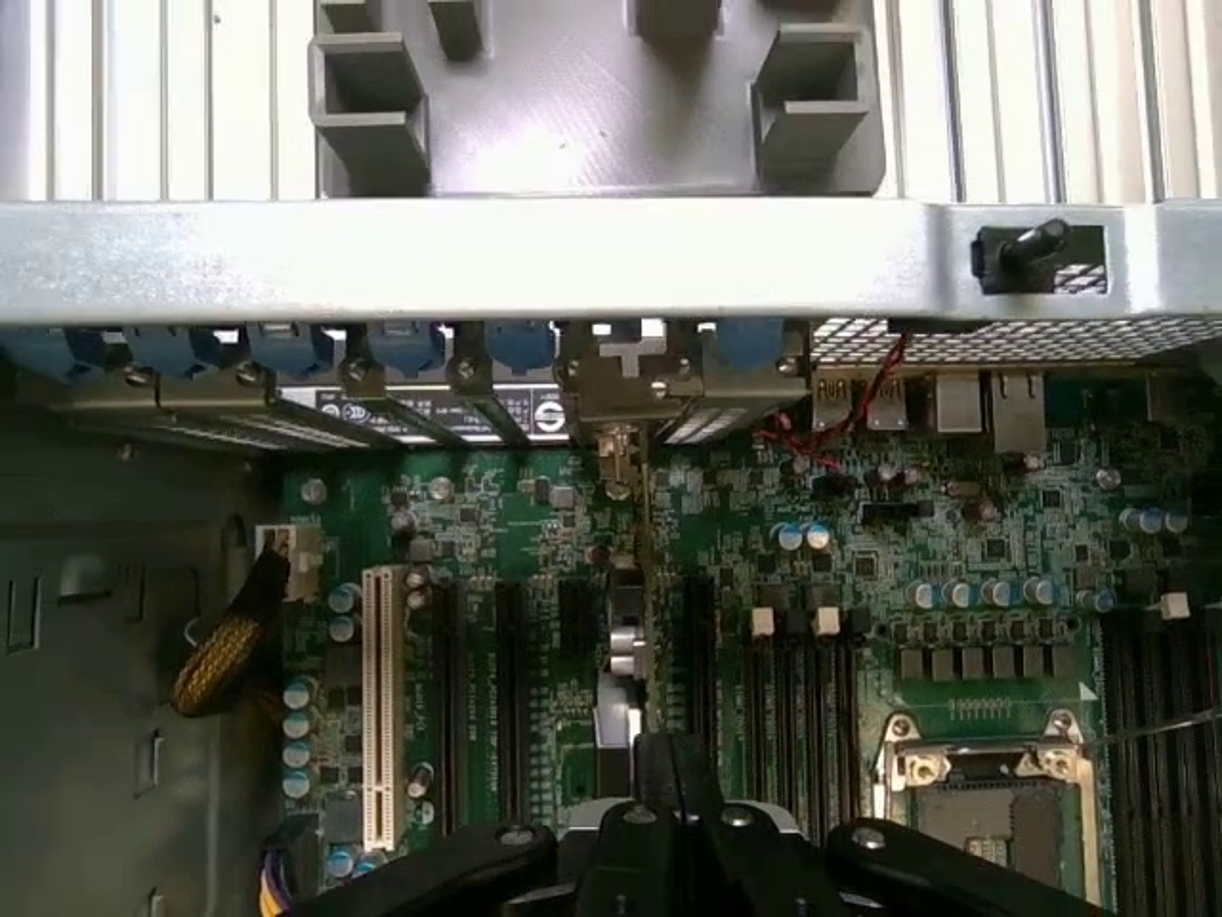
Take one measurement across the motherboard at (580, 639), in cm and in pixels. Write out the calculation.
Actual size ~ 27.7 cm
Endpoints: (285, 639), (1104, 639)
Size in the image = 1104 - 285 = 819 px
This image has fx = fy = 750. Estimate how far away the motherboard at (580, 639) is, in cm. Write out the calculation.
Distance from the camera = focal length * actual size / size in the image = 750 * 27.7 / 819 = 25.4 cm
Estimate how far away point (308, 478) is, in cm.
25.0
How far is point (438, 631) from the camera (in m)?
0.246
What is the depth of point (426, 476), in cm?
25.2
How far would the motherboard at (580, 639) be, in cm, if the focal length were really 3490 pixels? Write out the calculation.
Distance from the camera = focal length * actual size / size in the image = 3490 * 27.7 / 819 = 118.0 cm
